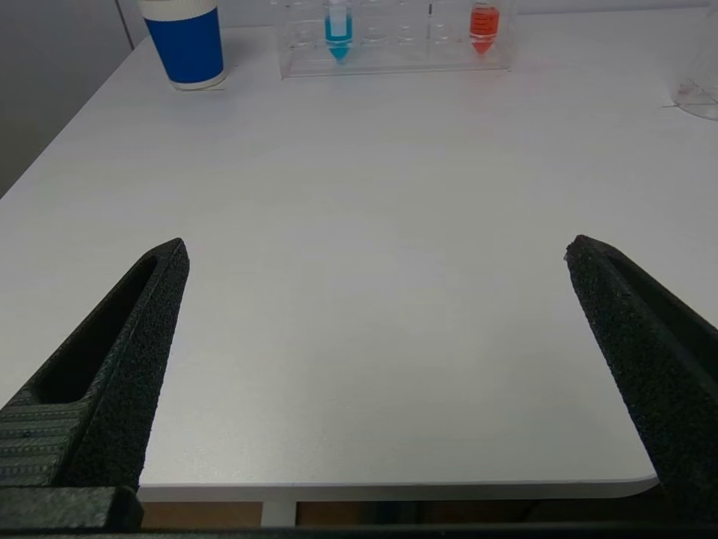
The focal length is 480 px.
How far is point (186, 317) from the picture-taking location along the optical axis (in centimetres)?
27.6

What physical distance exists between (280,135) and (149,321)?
0.348 metres

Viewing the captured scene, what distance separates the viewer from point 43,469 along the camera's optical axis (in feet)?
0.205

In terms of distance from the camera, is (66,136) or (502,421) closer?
(502,421)

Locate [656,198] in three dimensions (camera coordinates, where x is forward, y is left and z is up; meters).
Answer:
(0.340, -0.207, 0.050)

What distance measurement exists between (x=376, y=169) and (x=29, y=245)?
255mm

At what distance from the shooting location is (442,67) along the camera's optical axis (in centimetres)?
50.2

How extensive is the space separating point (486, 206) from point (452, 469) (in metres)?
0.188

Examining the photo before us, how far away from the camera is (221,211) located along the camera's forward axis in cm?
34.5

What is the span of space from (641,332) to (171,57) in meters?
0.494

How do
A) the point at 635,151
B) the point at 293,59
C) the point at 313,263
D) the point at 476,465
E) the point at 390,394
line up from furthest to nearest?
1. the point at 293,59
2. the point at 635,151
3. the point at 313,263
4. the point at 390,394
5. the point at 476,465

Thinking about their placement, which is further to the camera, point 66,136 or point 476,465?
point 66,136

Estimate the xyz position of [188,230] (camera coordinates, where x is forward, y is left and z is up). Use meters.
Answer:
(0.331, 0.118, 0.027)

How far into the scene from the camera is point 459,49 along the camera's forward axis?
496 mm

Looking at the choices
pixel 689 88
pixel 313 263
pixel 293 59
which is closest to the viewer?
pixel 313 263

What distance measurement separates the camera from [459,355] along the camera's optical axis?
0.828 ft

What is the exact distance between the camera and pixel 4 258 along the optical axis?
31.9 cm

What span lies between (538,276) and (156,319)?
242 mm

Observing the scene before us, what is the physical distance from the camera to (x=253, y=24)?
629 mm

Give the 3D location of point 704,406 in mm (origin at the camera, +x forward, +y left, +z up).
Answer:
(75, -53, -21)

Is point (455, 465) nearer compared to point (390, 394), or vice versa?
point (455, 465)

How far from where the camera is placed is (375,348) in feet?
0.843

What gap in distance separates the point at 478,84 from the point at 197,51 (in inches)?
10.92
